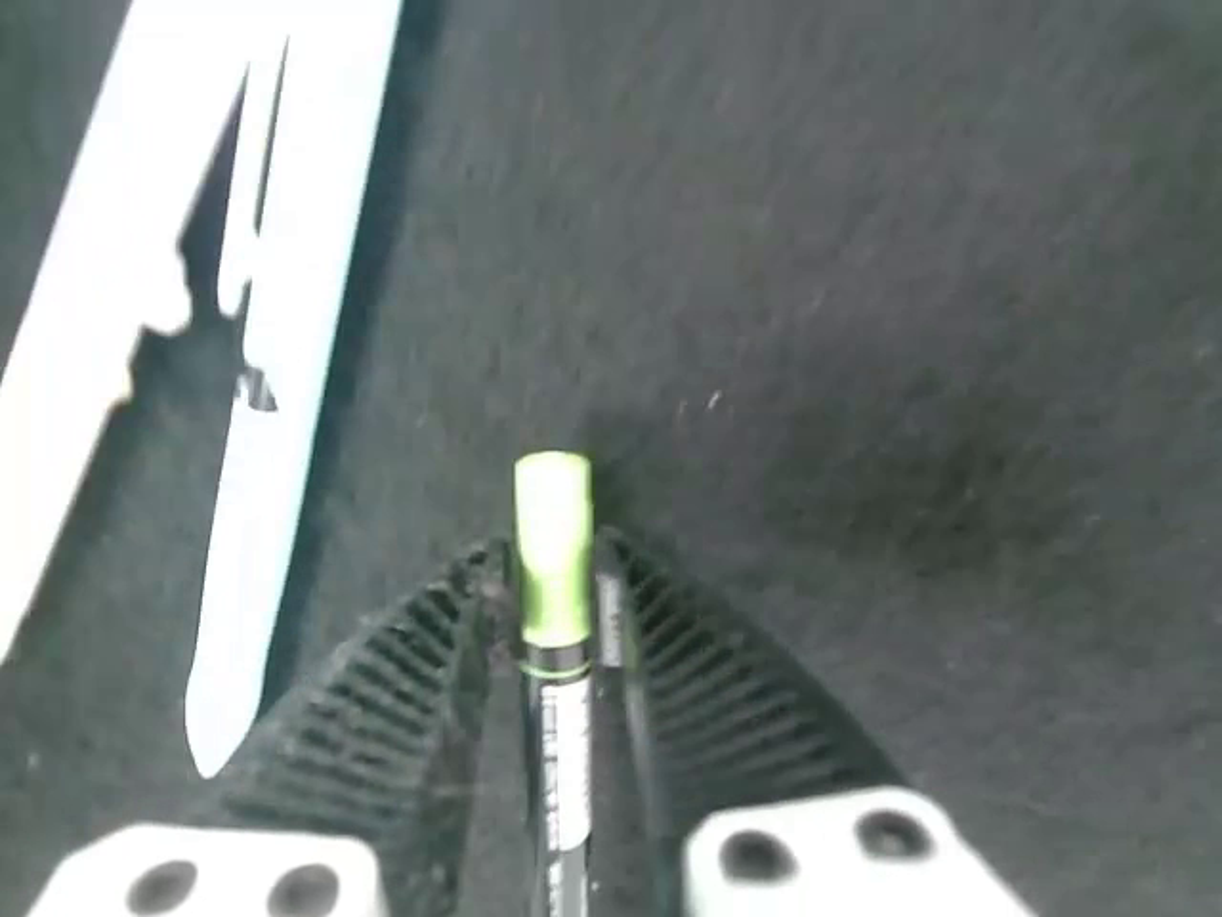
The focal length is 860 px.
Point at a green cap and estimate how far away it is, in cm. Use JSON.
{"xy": [548, 478], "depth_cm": 12.1}
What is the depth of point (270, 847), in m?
0.077
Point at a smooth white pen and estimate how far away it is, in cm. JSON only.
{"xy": [337, 48], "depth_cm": 10.7}
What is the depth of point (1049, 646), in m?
0.143
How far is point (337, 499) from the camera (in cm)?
13.7
